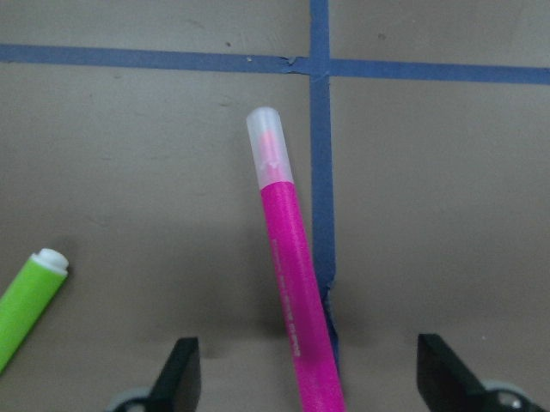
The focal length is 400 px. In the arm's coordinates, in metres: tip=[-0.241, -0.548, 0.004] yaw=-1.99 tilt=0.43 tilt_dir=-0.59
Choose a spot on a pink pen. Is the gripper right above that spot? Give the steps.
Pink pen: at (320, 388)
Going straight down, the gripper lands at: (306, 349)
Gap right in the image: about 0.004 m
Gap up in the image: about -0.014 m
Image right, in the arm's axes = (cos(yaw), sin(yaw)) = (cos(-1.99), sin(-1.99)) = (-0.407, -0.913)
Image up, in the arm's axes = (-sin(yaw), cos(yaw)) = (0.913, -0.407)
Move = gap right * image right + gap up * image up = 0.004 * (-0.407, -0.913) + (-0.014) * (0.913, -0.407) = (-0.014, 0.002) m
Target = tip + move = (-0.241, -0.548) + (-0.014, 0.002) = (-0.255, -0.546) m
Length of the move = sqrt((-0.014)^2 + 0.002^2) = 0.014 m
Lined up (within 0.02 m)? 0.014 < 0.02, so yes
